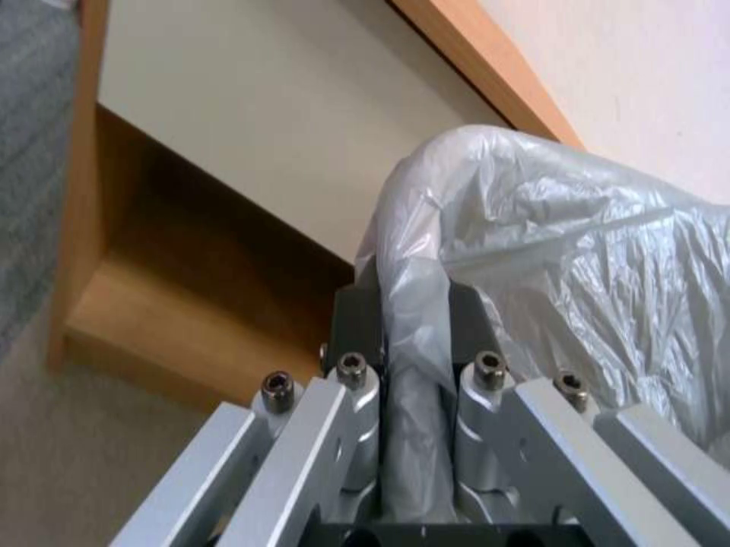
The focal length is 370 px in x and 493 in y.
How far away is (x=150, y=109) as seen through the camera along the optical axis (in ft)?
0.82

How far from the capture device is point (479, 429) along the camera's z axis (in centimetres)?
8.9

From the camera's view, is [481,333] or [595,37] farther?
[595,37]

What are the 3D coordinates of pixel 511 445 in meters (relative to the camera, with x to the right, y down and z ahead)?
(0.032, 0.029, 0.082)

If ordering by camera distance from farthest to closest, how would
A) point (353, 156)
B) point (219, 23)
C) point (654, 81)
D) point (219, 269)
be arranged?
point (654, 81), point (219, 269), point (353, 156), point (219, 23)

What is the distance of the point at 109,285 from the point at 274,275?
0.21 m

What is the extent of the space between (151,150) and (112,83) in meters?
0.25

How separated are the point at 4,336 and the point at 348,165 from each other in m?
0.40

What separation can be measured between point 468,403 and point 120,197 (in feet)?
1.42

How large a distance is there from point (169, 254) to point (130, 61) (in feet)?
0.89

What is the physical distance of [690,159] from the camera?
682 millimetres

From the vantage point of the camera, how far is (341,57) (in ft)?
0.76

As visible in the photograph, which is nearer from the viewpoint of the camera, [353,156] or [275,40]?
[275,40]

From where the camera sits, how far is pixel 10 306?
15.90 inches

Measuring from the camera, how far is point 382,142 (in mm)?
263

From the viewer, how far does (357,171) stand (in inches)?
10.82

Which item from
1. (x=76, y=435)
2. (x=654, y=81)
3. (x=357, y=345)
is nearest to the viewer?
(x=357, y=345)

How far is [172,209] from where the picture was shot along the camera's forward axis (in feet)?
1.66

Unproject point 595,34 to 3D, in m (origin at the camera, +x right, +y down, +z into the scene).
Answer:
(0.351, -0.275, 0.561)

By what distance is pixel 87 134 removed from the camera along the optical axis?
0.848 feet

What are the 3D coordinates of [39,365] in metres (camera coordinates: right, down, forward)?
(-0.347, 0.073, 0.390)

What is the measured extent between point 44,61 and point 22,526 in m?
0.54

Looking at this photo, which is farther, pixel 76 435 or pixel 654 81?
pixel 654 81
